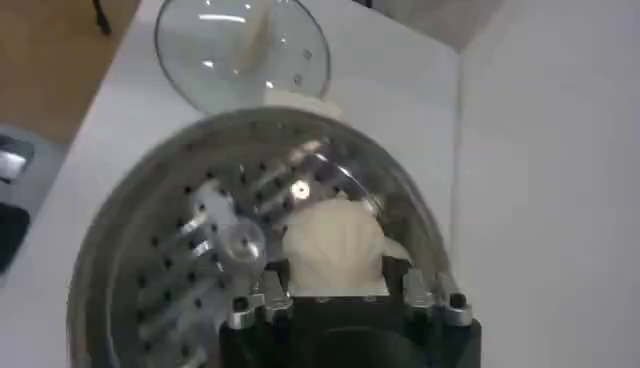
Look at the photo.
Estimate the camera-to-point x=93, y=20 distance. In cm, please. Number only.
122.6
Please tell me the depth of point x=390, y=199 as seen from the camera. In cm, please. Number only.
33.3
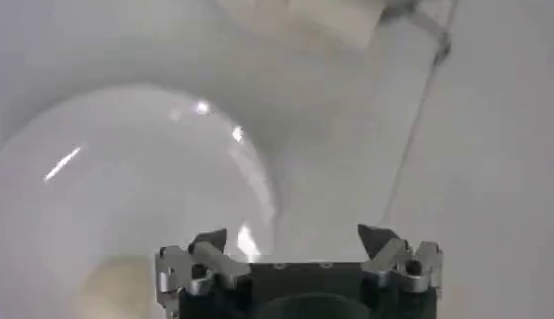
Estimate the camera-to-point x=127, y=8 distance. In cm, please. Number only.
36.4
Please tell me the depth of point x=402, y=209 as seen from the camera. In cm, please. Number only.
53.7
